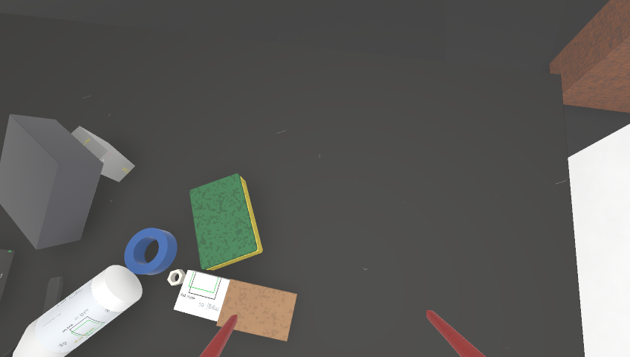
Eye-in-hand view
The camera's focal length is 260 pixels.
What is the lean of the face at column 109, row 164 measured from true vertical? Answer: ~0 degrees
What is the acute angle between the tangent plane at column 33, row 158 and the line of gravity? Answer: ~61 degrees
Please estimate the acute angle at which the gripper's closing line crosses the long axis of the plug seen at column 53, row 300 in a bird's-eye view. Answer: ~79 degrees
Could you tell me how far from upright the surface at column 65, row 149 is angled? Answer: ~29 degrees
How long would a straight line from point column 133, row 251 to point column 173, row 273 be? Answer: ~5.6 centimeters
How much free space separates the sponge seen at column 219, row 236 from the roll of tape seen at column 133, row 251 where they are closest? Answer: ~3.9 centimeters
